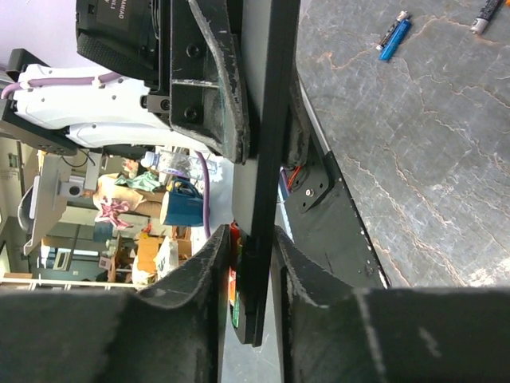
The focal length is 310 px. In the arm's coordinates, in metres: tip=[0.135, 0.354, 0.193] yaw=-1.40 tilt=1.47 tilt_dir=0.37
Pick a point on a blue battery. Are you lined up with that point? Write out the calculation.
Blue battery: pixel (401, 31)
Going straight down, the gripper lands at: (472, 267)
Offset right in the picture: about 0.012 m (measured in the arm's xy plane; from this camera angle, the point appears left of the landing spot)
Offset up in the picture: about 0.240 m
Picture right, in the arm's axes = (cos(yaw), sin(yaw)) = (cos(-1.40), sin(-1.40)) = (0.170, -0.985)
Picture up, in the arm's axes = (-sin(yaw), cos(yaw)) = (0.985, 0.170)
Move = offset right * picture right + offset up * picture up = 0.012 * (0.170, -0.985) + 0.240 * (0.985, 0.170) = (0.238, 0.029) m
Goal = tip + move = (0.135, 0.354) + (0.238, 0.029) = (0.373, 0.383) m
Length of the move = sqrt(0.238^2 + 0.029^2) = 0.240 m
Lined up (within 0.02 m)? 0.240 >= 0.02, so no
